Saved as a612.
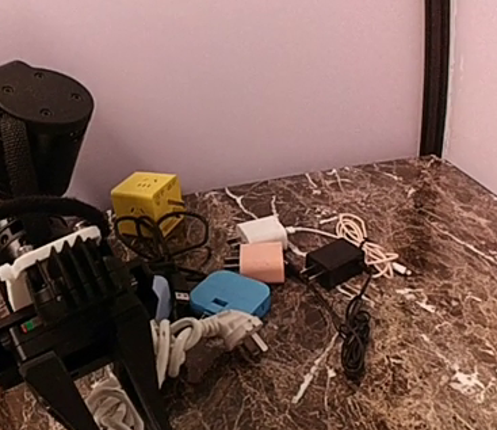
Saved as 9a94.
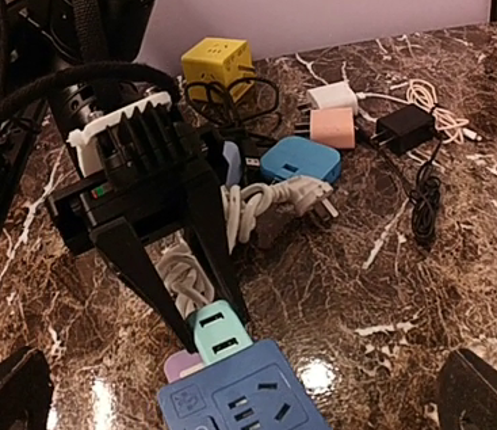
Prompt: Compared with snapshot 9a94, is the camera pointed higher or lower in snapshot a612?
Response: higher

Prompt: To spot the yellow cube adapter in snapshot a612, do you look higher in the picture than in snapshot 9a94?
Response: no

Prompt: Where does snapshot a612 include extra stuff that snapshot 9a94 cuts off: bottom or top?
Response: top

